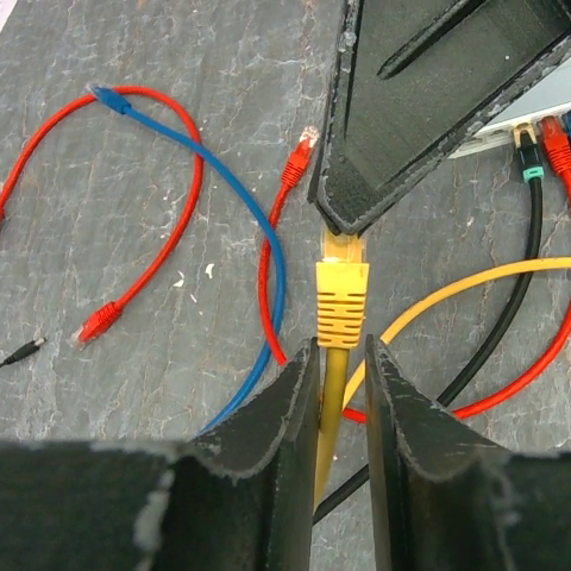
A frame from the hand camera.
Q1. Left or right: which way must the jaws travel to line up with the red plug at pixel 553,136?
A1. right

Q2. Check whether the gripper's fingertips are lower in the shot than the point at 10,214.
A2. yes

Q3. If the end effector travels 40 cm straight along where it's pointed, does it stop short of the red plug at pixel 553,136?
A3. no

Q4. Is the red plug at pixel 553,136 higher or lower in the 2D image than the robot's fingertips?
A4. higher

